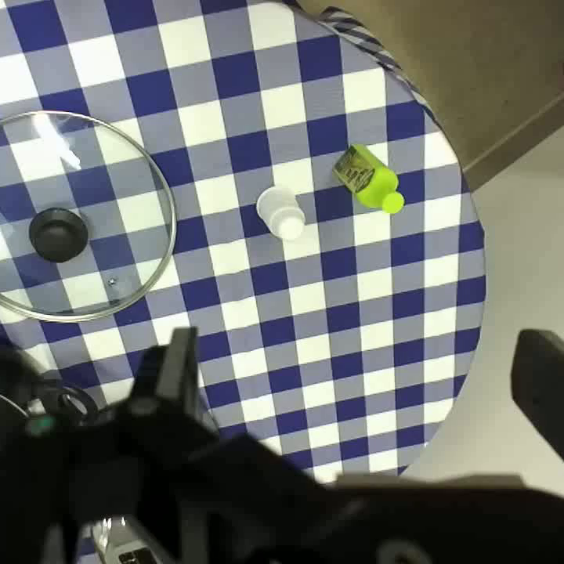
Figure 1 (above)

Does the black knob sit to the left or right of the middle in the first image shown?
left
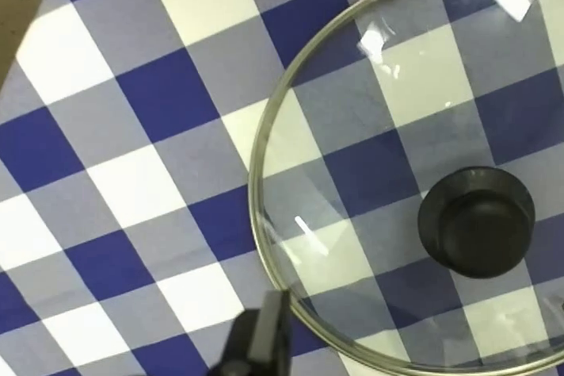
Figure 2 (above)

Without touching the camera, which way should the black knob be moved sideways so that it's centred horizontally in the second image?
left
